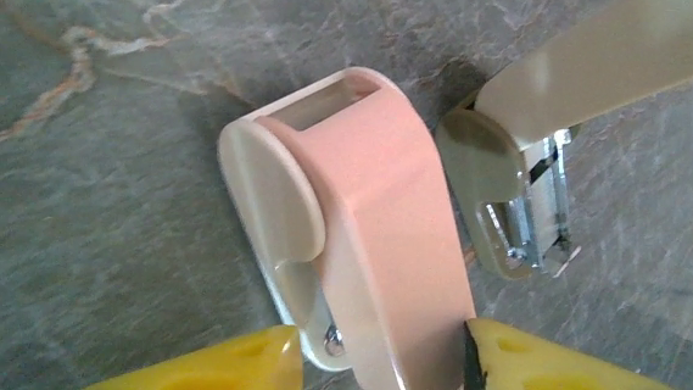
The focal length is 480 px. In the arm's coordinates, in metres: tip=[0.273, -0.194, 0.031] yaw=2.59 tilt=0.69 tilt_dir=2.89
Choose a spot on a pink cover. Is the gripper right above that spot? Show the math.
Pink cover: pixel (384, 229)
Where the gripper would land: (377, 346)
Gap right in the picture ≈ -0.008 m
Gap up in the picture ≈ 0.030 m
Picture right, in the arm's axes = (cos(yaw), sin(yaw)) = (cos(2.59), sin(2.59)) = (-0.852, 0.524)
Picture up, in the arm's axes = (-sin(yaw), cos(yaw)) = (-0.524, -0.852)
Move = gap right × picture right + gap up × picture up = -0.008 × (-0.852, 0.524) + 0.030 × (-0.524, -0.852) = (-0.009, -0.030) m
New position = tip + move = (0.273, -0.194) + (-0.009, -0.030) = (0.264, -0.224) m
Length of the move = √((-0.009)² + (-0.030)²) = 0.031 m
Lined up (within 0.02 m)? 0.031 ≥ 0.02, so no
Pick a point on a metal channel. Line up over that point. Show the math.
Metal channel: pixel (536, 223)
Where the gripper would land: (377, 346)
Gap right in the picture ≈ 0.058 m
Gap up in the picture ≈ 0.009 m
Picture right, in the arm's axes = (cos(yaw), sin(yaw)) = (cos(2.59), sin(2.59)) = (-0.852, 0.524)
Picture up, in the arm's axes = (-sin(yaw), cos(yaw)) = (-0.524, -0.852)
Move = gap right × picture right + gap up × picture up = 0.058 × (-0.852, 0.524) + 0.009 × (-0.524, -0.852) = (-0.054, 0.023) m
New position = tip + move = (0.273, -0.194) + (-0.054, 0.023) = (0.219, -0.171) m
Length of the move = √((-0.054)² + 0.023²) = 0.059 m
Lined up to begin with (within 0.02 m)? 0.059 ≥ 0.02, so no
